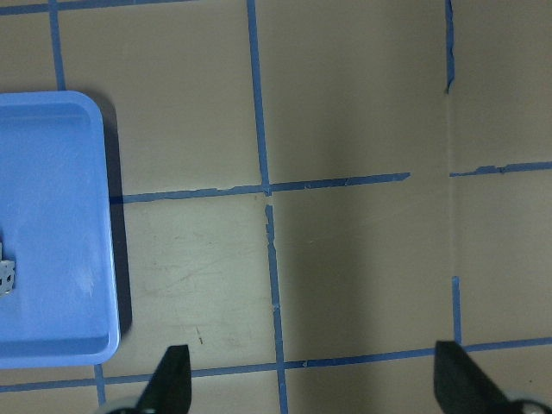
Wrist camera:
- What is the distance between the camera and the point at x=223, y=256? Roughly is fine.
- 0.52 m
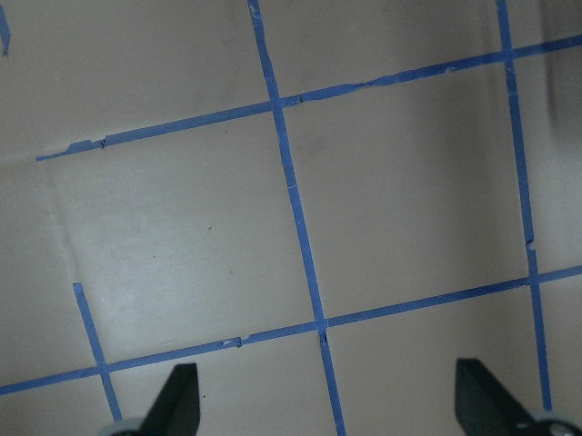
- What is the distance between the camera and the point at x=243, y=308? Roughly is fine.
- 0.46 m
